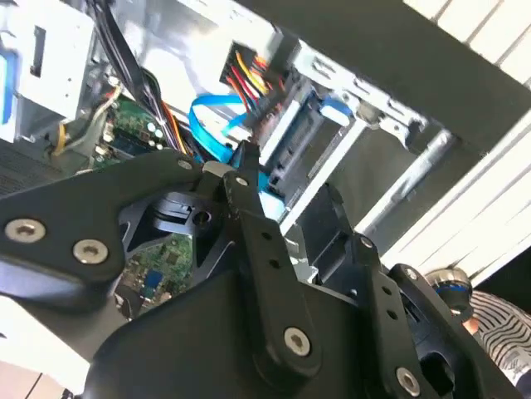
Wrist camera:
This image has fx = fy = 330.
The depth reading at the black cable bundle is 26.5 cm.
